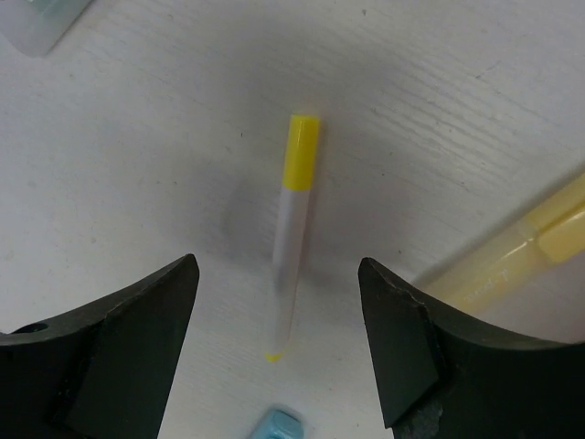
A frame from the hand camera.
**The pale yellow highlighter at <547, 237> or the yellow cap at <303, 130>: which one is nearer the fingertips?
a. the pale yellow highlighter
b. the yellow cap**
b. the yellow cap

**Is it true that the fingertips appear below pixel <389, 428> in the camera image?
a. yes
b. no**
b. no

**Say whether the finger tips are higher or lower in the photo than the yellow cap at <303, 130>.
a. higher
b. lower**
b. lower

